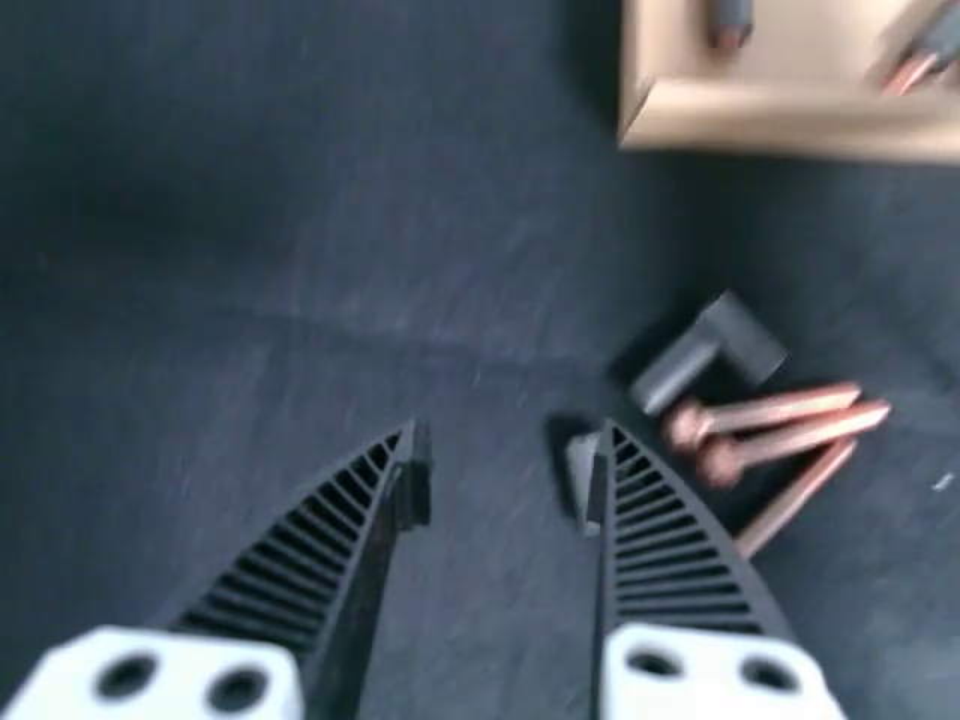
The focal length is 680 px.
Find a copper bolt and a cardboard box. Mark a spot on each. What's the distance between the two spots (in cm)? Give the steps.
Copper bolt: pixel (692, 420), depth ≈ 24.8 cm
Cardboard box: pixel (798, 93), depth ≈ 22.8 cm
Difference across the image ≈ 11.4 cm
Depth difference = 24.8 - 22.8 = 2.0 cm
Total distance = √(difference across the image² + depth difference²) = √(11.4² + 2.0²) = 11.6 cm
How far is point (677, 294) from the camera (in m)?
0.263
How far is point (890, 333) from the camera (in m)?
0.266
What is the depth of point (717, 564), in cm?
9.2
